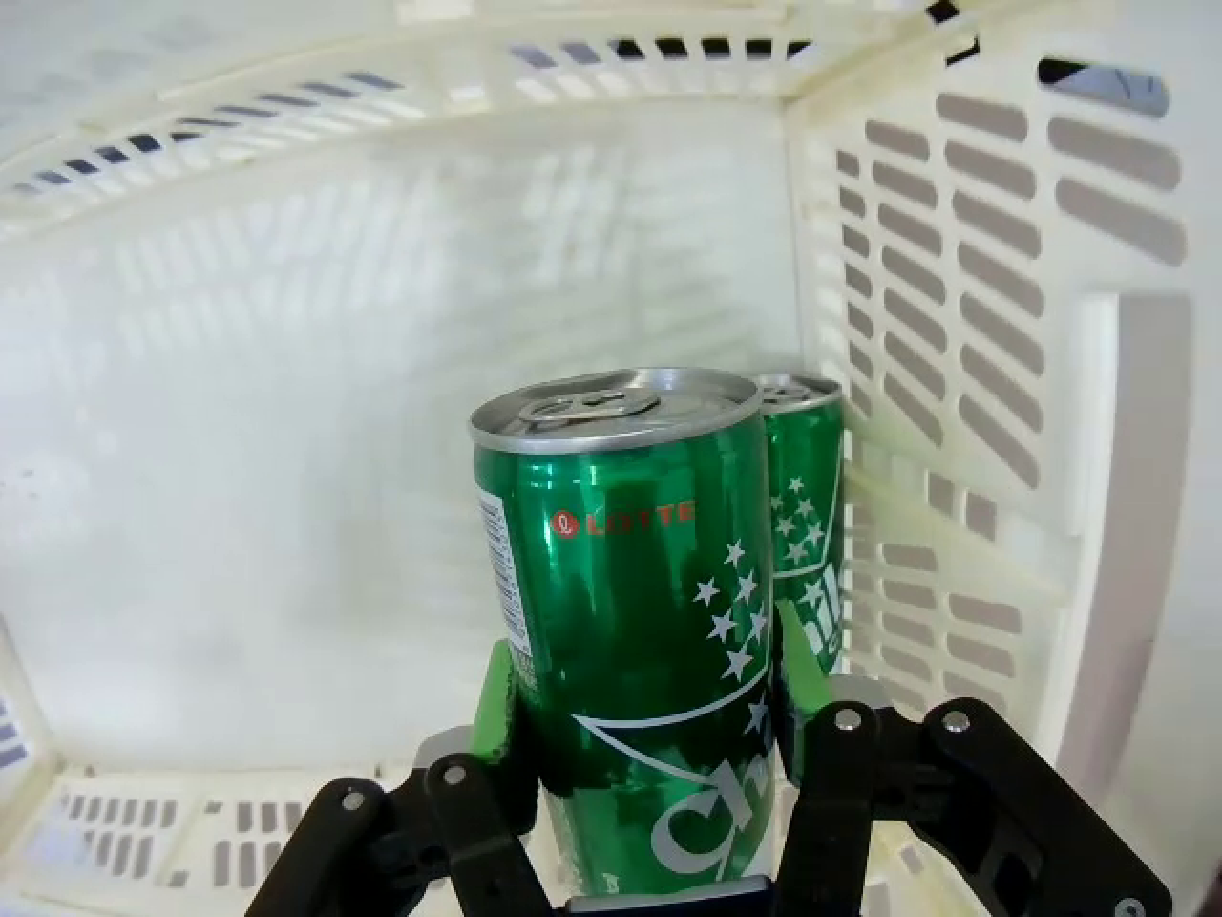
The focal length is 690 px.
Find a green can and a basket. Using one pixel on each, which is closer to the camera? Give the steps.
Green can: pixel (621, 478), depth ≈ 10.1 cm
Basket: pixel (302, 228), depth ≈ 20.3 cm
Depths: 10.1 < 20.3
Answer: green can
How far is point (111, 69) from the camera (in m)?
0.088
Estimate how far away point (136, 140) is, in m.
0.132
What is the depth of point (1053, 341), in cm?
11.1
